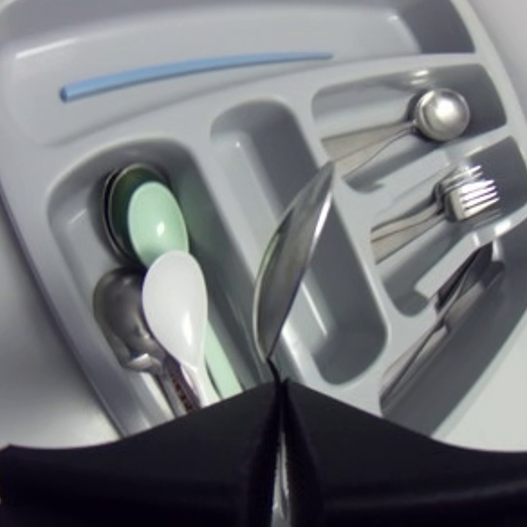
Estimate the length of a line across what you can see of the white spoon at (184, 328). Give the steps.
Actual size ≈ 2.0 cm
Edges: (152, 332), (205, 326)
Size in pixels = √((205 − 152)² + (332 − 326)²) = 53 px
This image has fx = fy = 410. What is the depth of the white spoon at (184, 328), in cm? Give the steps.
Depth = focal length × actual size ÷ size in pixels = 410 × 2.0 ÷ 53 = 15.5 cm
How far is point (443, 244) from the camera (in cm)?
27.7
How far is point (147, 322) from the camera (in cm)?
15.2
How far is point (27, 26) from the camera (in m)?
0.123
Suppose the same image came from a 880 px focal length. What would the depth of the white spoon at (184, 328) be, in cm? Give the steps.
Depth = focal length × actual size ÷ size in pixels = 880 × 2.0 ÷ 53 = 33.2 cm
